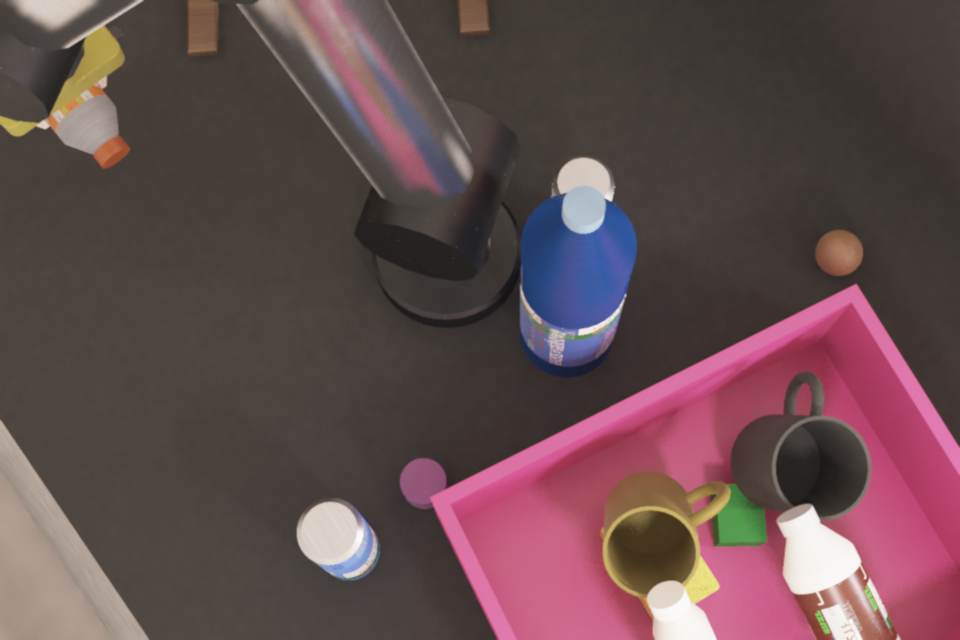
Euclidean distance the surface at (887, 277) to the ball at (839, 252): 6.9 centimetres
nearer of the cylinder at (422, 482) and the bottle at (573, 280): the bottle
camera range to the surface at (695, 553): 97.2 centimetres
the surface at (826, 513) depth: 100.4 centimetres
